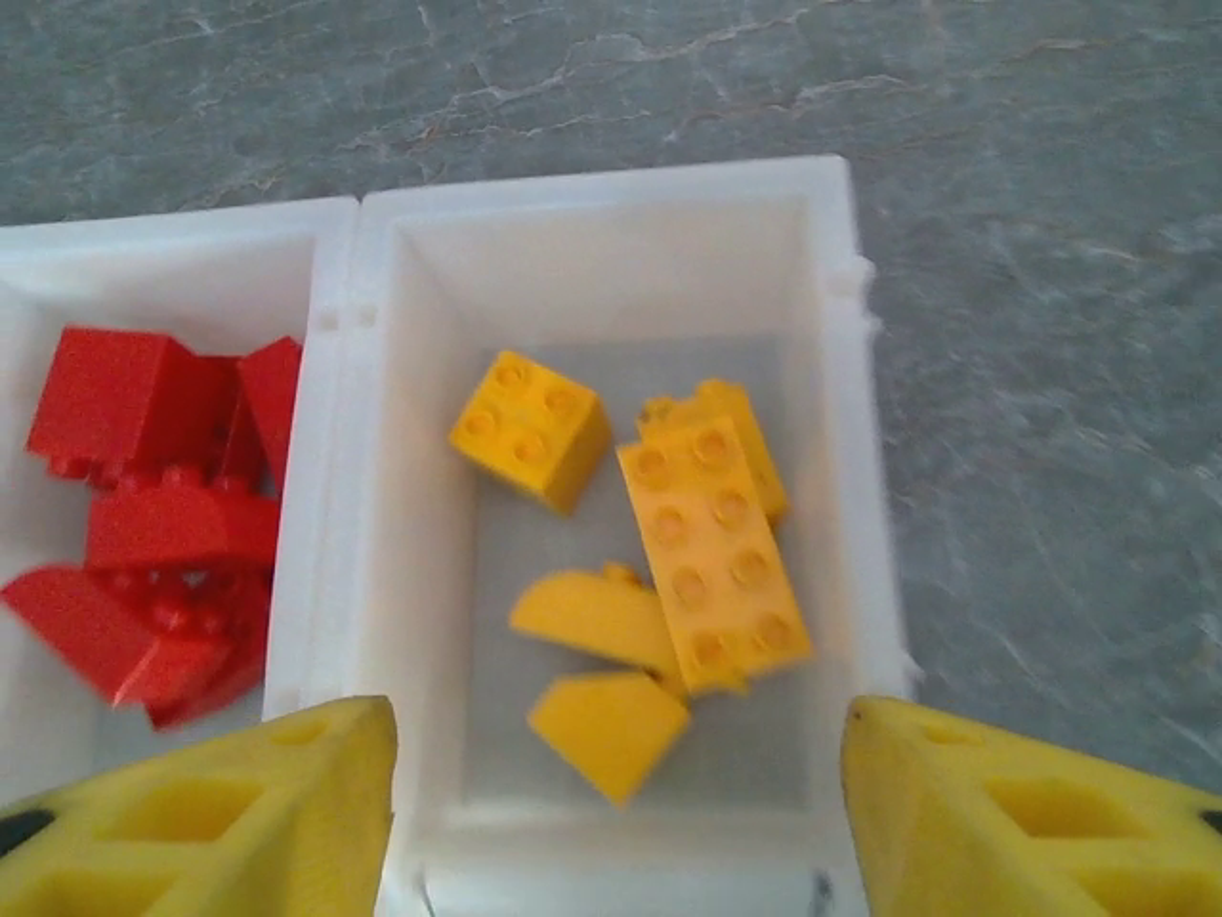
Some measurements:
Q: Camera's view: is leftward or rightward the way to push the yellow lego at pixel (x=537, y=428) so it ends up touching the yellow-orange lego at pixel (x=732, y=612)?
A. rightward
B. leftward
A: A.
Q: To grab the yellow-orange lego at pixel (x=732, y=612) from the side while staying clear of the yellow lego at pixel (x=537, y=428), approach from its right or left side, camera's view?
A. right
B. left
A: A.
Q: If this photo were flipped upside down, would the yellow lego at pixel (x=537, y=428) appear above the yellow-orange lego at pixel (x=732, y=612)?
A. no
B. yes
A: A.
